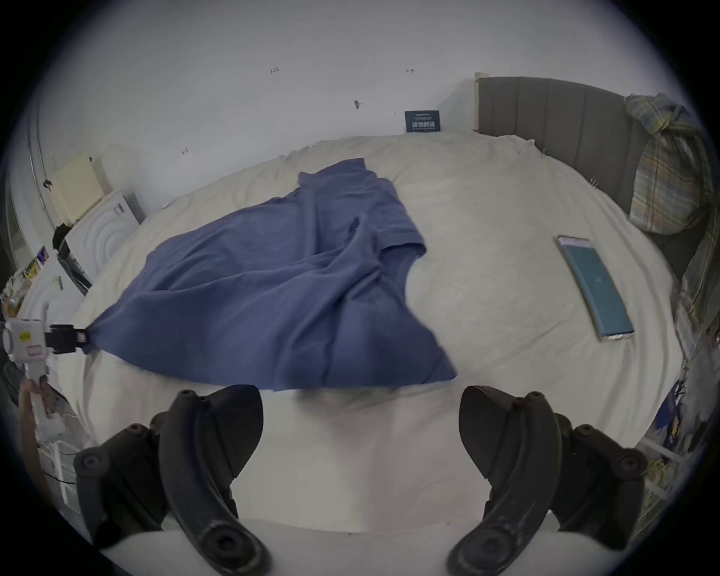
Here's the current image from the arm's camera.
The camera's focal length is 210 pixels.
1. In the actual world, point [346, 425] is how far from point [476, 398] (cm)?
~9.6 centimeters
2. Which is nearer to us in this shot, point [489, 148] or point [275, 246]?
point [275, 246]
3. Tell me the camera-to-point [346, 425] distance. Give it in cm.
~13.5 centimeters
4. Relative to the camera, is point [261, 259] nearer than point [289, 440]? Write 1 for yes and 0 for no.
0
